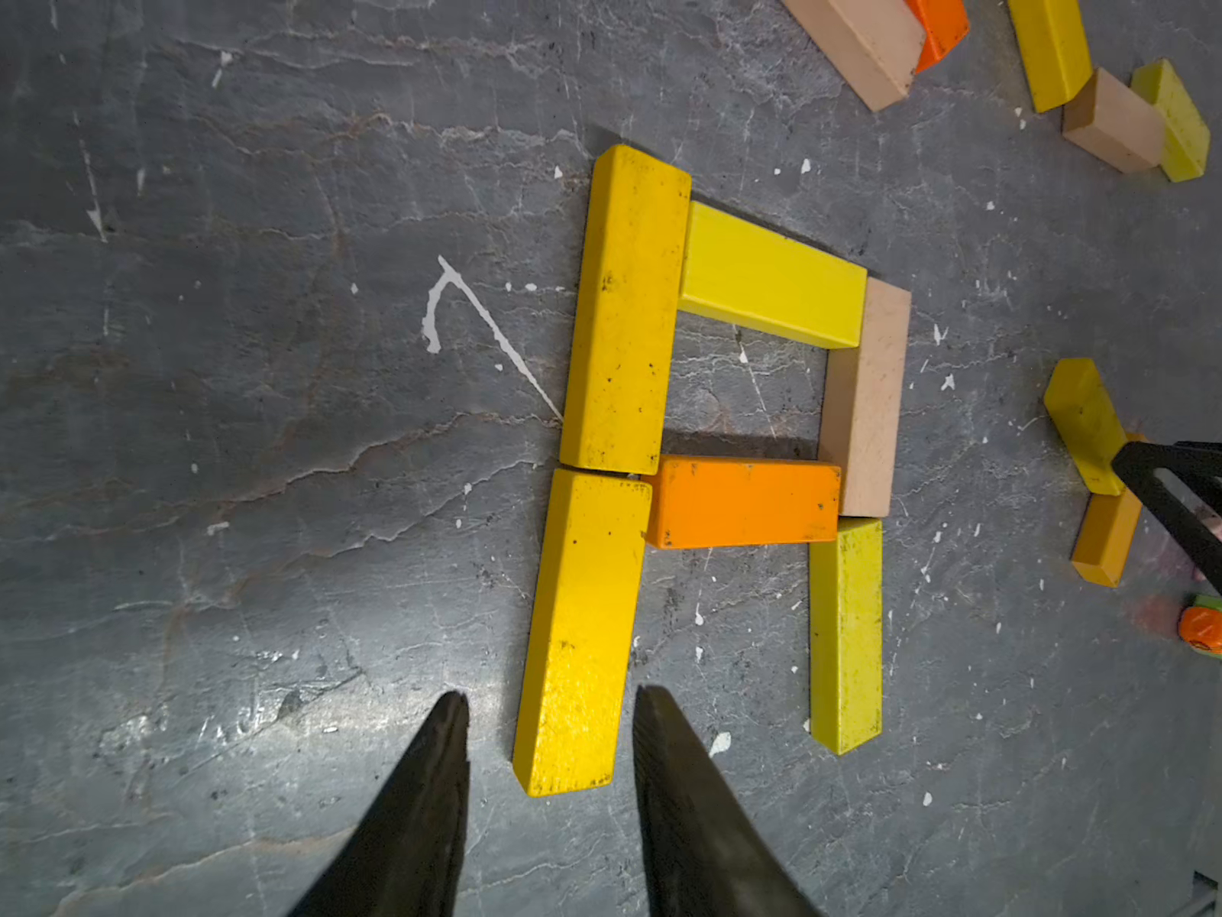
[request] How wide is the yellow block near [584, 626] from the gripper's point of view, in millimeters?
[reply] Approximately 32 mm.
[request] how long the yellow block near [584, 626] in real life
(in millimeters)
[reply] Approximately 91 mm.
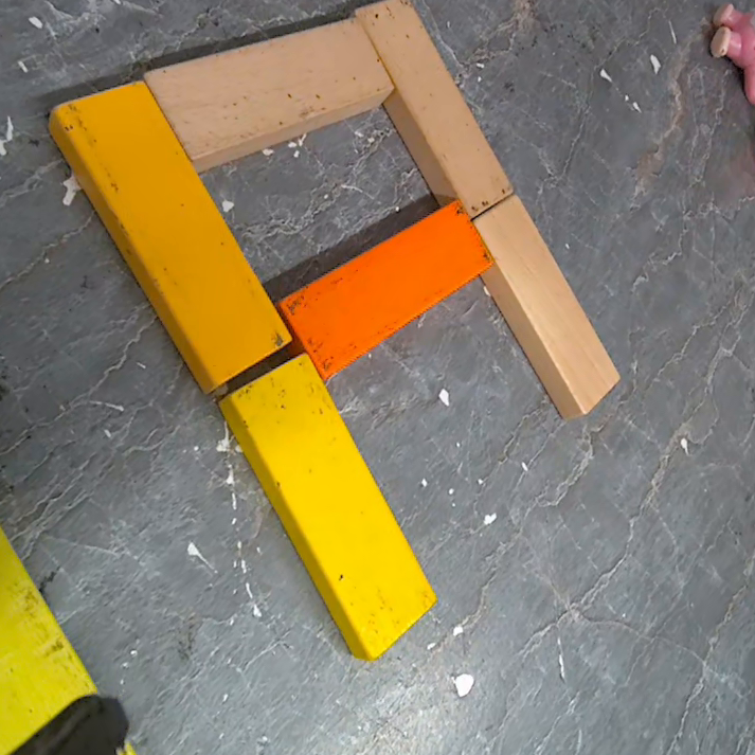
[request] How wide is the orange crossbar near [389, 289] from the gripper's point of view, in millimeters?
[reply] Approximately 28 mm.
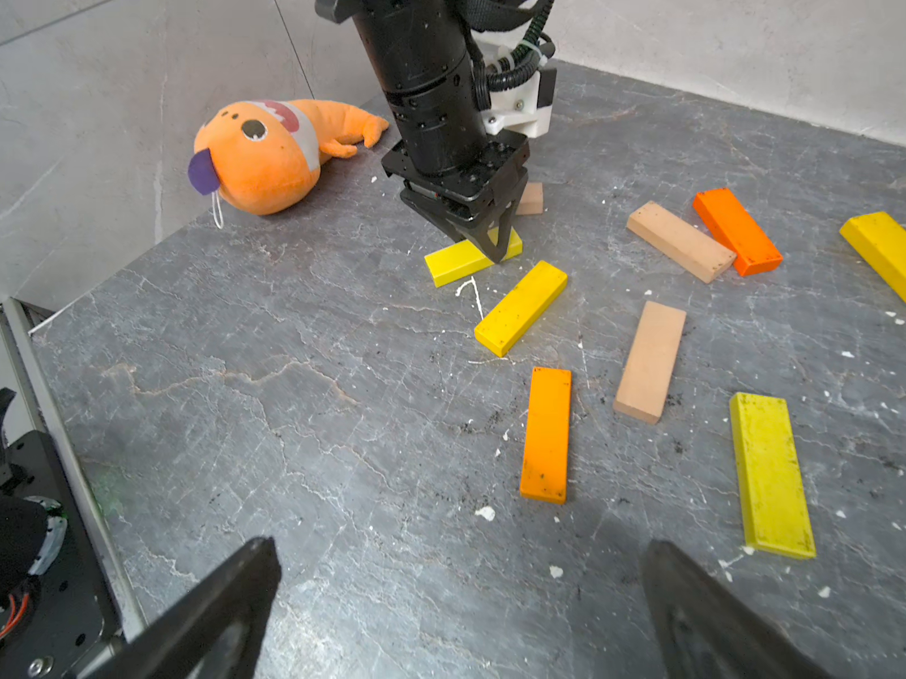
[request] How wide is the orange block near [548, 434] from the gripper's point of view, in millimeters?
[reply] Approximately 28 mm.
